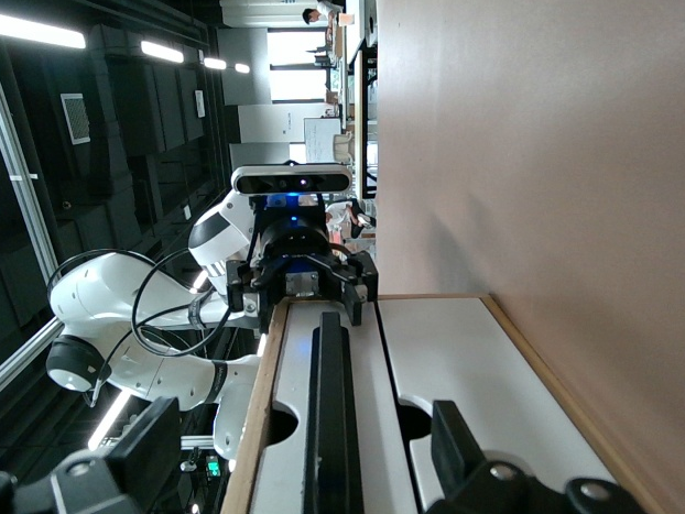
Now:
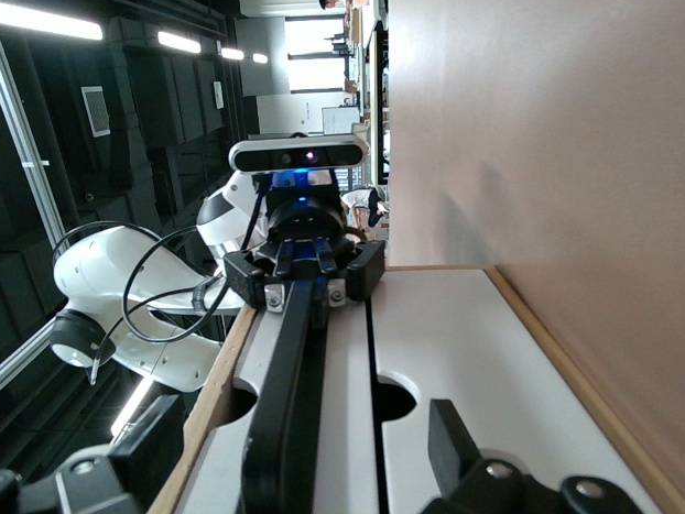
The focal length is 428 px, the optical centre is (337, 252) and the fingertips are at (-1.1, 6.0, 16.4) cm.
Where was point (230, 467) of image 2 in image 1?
[287, 481]
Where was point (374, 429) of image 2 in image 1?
[404, 447]
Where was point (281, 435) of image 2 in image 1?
[344, 454]
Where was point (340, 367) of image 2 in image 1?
[367, 391]
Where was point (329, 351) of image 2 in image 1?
[355, 377]
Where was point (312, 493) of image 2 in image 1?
[363, 503]
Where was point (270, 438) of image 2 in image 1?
[336, 457]
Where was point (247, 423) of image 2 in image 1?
[296, 443]
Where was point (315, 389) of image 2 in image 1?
[350, 411]
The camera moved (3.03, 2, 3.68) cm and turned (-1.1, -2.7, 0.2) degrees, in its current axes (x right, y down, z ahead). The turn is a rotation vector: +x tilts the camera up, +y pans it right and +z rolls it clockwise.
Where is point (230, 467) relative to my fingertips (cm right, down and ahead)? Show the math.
Match in image 1: (287, 481)
Lens distortion: small
Without the rotation = (287, 481) rotated by (1.1, 2.7, -0.2) degrees = (309, 470)
Parallax in x = 309 - 230 = 79 px
Pixels from centre = 309 - 337 = -28 px
Depth = (focal length * move right - pixels from centre * move ahead) / parallax = (428 * 3.03 - (-28) * 3.68) / 79 = (1296.84 - (-103.04)) / 79 = 1399.88 / 79 = 17.7 cm
Right of the camera = (x - centre x) * depth / focal length = (230 - 337) * 17.7 / 428 = -4.4 cm
Down from the camera = (y - centre y) * depth / focal length = (467 - 252) * 17.7 / 428 = 8.9 cm
Offset = (right, down, depth) - fingertips = (-4.4, 8.9, 17.7) - (-1.1, 6.0, 16.4) = (-3.3, 2.9, 1.3) cm
Between the fingers? no
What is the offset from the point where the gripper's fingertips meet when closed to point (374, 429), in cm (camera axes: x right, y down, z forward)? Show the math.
Match in image 1: (404, 447)
Lens distortion: small
Without the rotation = (404, 447) rotated by (1.1, 2.7, -0.2) degrees = (425, 439)
Parallax in x = 425 - 374 = 51 px
Pixels from centre = 425 - 337 = 88 px
Depth = (focal length * move right - pixels from centre * move ahead) / parallax = (428 * 3.03 - 88 * 3.68) / 51 = (1296.84 - 323.84) / 51 = 973 / 51 = 19.1 cm
Right of the camera = (x - centre x) * depth / focal length = (374 - 337) * 19.1 / 428 = 1.7 cm
Down from the camera = (y - centre y) * depth / focal length = (429 - 252) * 19.1 / 428 = 7.9 cm
Offset = (right, down, depth) - fingertips = (1.7, 7.9, 19.1) - (-1.1, 6.0, 16.4) = (2.8, 1.9, 2.7) cm
Between the fingers? no
